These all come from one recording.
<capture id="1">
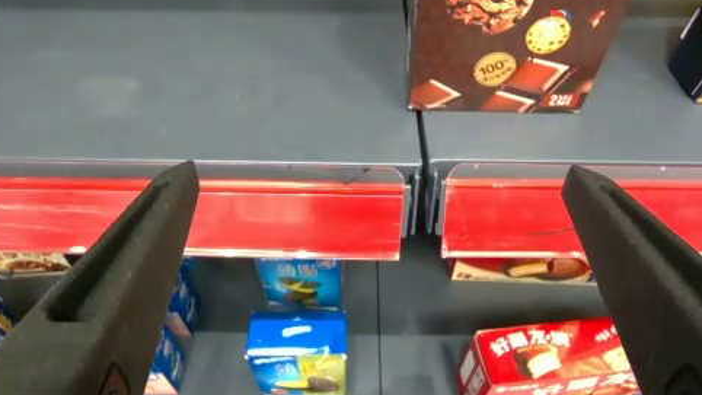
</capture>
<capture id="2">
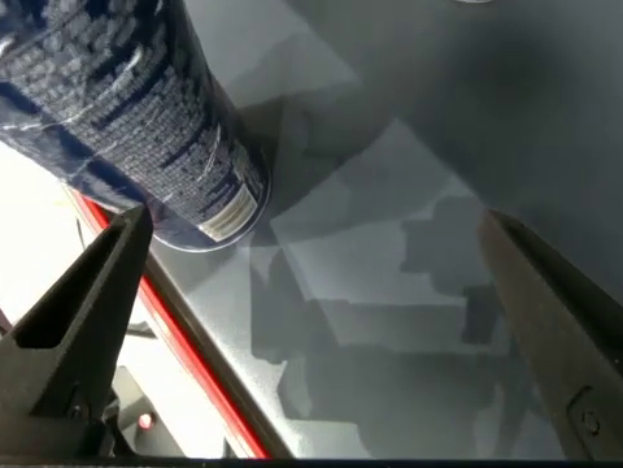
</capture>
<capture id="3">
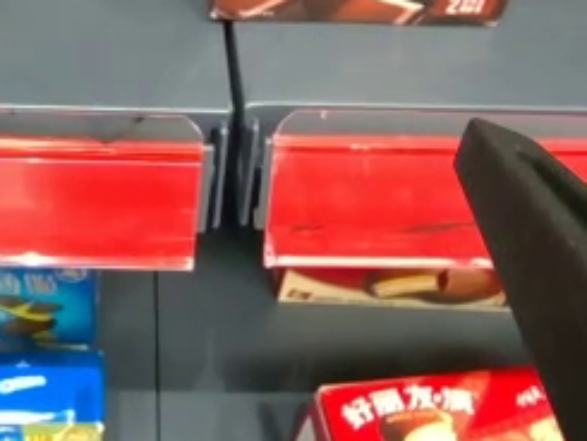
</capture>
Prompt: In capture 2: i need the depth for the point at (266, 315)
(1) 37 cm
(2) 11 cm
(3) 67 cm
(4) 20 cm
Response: 4

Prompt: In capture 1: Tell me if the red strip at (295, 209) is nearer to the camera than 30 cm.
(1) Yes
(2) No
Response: 1

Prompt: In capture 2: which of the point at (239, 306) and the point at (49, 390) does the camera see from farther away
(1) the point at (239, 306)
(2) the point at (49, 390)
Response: 1

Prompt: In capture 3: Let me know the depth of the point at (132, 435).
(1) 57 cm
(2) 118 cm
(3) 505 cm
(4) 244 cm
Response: 1

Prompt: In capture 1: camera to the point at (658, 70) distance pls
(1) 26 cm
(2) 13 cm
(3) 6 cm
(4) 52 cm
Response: 1

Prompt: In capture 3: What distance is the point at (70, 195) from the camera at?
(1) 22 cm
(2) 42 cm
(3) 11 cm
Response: 1

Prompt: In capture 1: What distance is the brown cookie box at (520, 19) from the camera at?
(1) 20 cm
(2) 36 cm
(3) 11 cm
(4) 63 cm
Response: 1

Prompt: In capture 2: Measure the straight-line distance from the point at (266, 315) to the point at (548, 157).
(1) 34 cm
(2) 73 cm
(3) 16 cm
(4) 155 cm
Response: 3

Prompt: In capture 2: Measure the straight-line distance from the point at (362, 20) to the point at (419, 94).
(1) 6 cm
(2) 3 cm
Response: 1

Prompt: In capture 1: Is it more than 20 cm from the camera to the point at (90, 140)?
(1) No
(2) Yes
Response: 2

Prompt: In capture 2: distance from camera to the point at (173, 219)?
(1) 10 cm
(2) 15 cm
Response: 2

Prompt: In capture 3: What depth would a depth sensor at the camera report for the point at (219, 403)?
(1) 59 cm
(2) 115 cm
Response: 1

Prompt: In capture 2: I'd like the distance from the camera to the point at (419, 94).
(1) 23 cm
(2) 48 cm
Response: 1

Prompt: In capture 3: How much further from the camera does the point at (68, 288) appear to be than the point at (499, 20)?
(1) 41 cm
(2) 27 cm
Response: 2

